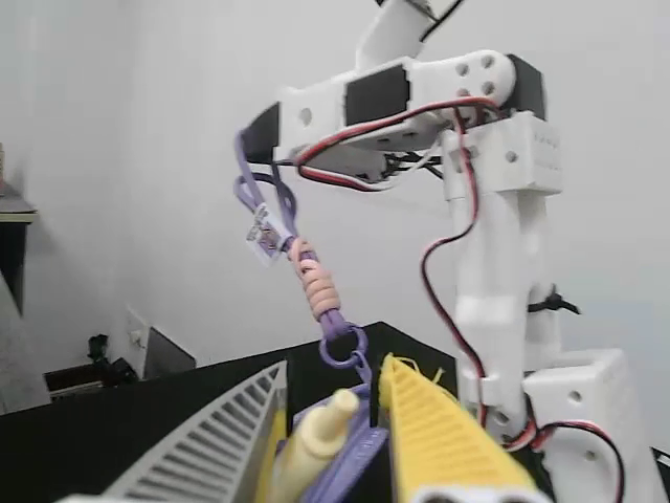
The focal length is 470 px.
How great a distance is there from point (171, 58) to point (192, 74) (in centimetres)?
13.5

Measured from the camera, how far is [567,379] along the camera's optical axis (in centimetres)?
18.3

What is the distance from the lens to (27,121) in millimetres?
1522

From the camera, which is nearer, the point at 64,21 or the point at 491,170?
the point at 491,170

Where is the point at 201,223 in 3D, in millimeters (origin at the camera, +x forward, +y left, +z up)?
(1315, 336, 67)

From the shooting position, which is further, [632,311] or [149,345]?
[149,345]

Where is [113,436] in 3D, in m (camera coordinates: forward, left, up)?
(0.459, 0.201, -0.181)

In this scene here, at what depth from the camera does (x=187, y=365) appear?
4.529 feet

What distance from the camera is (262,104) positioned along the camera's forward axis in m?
1.11

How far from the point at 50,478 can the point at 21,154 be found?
144.1 cm

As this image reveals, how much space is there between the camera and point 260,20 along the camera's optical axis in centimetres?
110.1

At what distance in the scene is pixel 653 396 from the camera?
58.9 centimetres

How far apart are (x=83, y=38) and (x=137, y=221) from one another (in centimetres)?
60.8

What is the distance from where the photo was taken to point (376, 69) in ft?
0.72

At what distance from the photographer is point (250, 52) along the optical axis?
1.13 meters

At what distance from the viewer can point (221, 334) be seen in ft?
4.15

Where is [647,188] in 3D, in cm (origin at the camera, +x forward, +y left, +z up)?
(58.5, -39.8, 7.4)

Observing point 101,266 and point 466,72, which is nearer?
point 466,72

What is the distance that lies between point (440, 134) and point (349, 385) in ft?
1.53

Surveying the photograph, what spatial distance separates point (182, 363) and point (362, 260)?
29.88 inches

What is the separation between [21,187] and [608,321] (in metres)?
1.66

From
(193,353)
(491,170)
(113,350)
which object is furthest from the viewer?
(113,350)

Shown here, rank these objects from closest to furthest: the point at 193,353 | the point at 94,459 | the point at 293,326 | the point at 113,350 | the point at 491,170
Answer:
the point at 491,170 < the point at 94,459 < the point at 293,326 < the point at 193,353 < the point at 113,350
